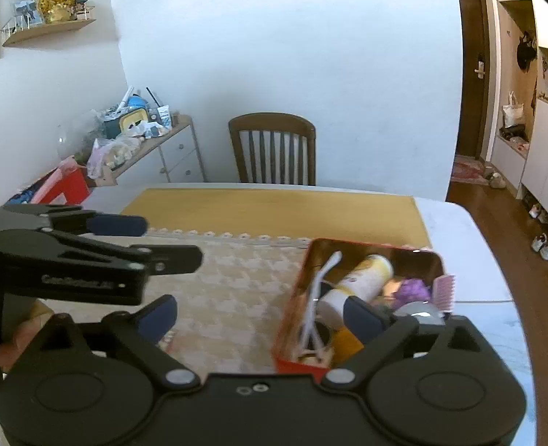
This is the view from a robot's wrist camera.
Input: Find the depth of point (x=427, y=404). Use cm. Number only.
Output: 4.1
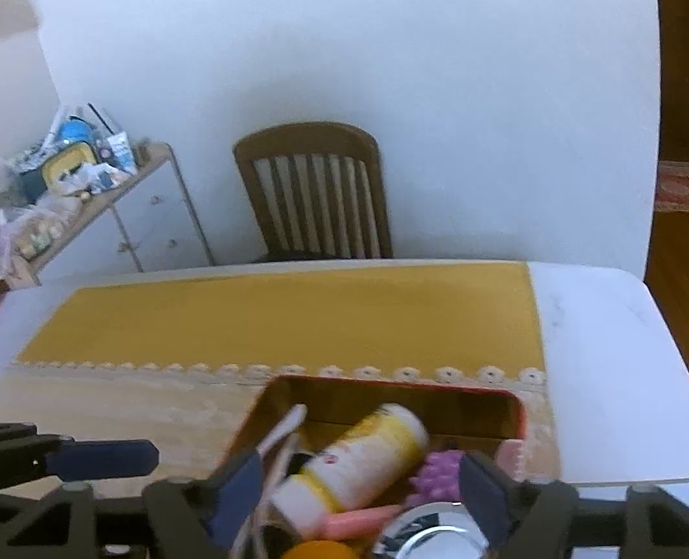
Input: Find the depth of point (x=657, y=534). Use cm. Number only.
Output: 6.7
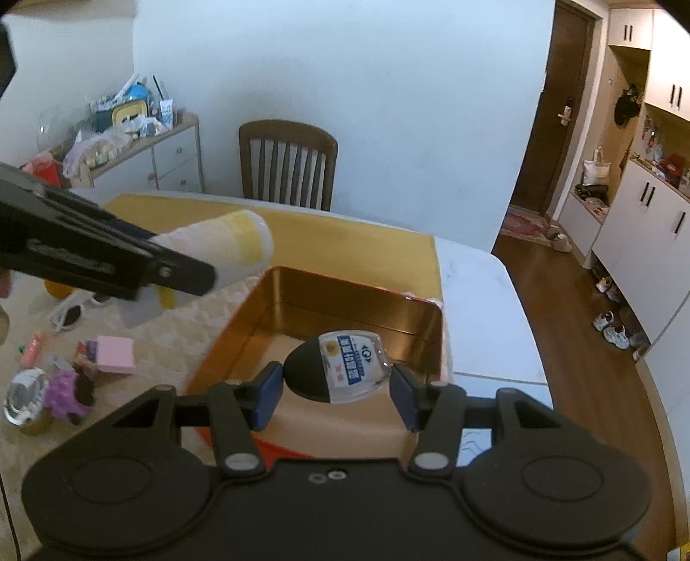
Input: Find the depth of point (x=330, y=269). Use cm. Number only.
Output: 43.9
